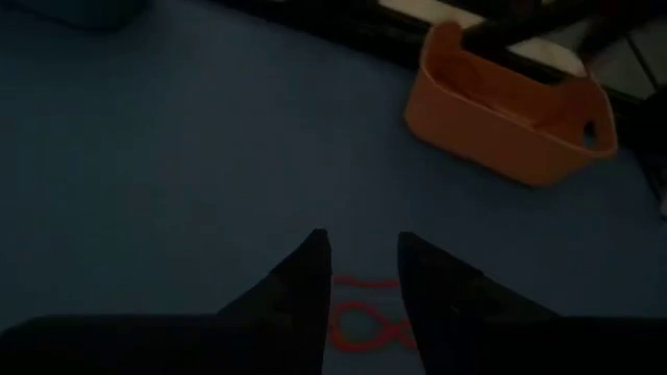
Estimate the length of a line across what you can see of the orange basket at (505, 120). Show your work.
Physical span ~ 14.8 cm
Opposite edges: (418, 75), (614, 152)
Apparent span = sqrt((614 - 418)**2 + (152 - 75)**2) = 211 px
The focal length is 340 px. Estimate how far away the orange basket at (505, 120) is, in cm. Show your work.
Depth = focal length * physical span / apparent span = 340 * 14.8 / 211 = 23.8 cm
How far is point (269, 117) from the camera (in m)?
0.270
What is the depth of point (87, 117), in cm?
23.1
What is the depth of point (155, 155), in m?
0.225
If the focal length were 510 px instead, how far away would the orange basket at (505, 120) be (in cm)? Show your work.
Depth = focal length * physical span / apparent span = 510 * 14.8 / 211 = 35.8 cm
